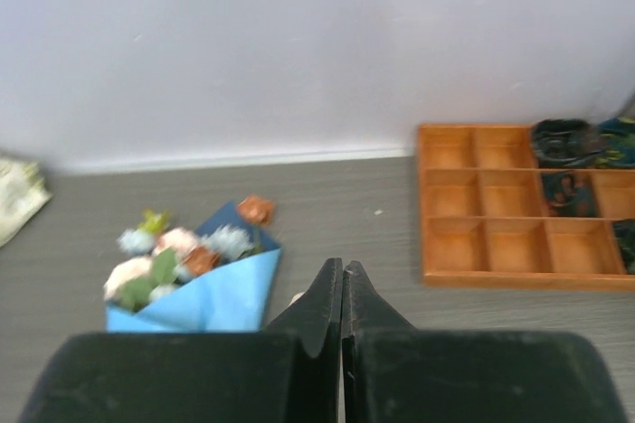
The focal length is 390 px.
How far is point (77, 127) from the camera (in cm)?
61.2
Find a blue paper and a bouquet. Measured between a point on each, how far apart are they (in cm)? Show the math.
Blue paper: pixel (216, 303), depth ≈ 47.7 cm
Bouquet: pixel (189, 285), depth ≈ 49.1 cm
Gap across the image ≈ 4.4 cm
Depth gap = 49.1 - 47.7 = 1.4 cm
Straight-line distance = √(gap across the image² + depth gap²) = √(4.4² + 1.4²) = 4.6 cm
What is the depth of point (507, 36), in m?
0.503
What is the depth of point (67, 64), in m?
0.513
